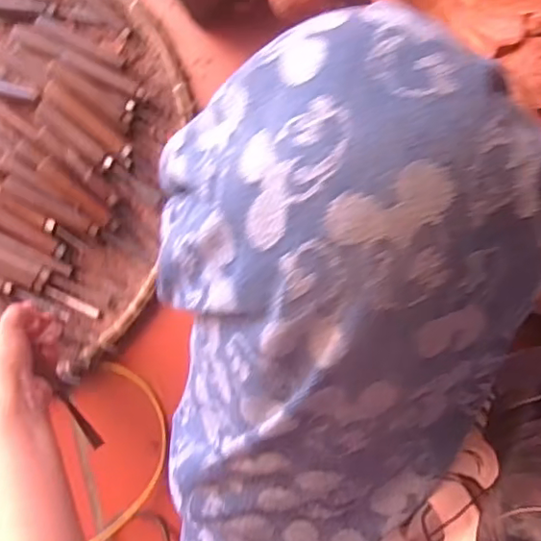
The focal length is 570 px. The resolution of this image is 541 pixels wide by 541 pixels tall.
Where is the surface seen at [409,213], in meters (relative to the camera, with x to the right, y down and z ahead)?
(0.043, -0.019, 0.173)

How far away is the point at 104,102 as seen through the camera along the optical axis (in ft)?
2.04

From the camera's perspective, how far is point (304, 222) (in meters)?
0.18

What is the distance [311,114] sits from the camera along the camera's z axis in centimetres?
17.6

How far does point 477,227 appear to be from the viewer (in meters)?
0.18

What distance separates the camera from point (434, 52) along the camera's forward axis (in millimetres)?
179

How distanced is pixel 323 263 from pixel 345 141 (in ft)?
0.13

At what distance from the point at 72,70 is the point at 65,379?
0.33m

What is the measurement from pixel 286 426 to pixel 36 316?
0.42 m

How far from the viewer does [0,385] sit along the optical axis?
0.49m

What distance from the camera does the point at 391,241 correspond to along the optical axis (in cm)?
17.6

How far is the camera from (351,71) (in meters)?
0.17

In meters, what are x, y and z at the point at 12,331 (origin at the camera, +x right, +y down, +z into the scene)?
(-0.219, 0.046, 0.516)

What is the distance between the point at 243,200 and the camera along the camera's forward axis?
0.625 ft

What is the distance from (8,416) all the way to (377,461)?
1.030ft

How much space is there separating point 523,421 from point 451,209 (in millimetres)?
196

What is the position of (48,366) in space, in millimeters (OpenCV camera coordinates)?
(-205, 84, 566)

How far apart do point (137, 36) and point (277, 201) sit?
1.816ft
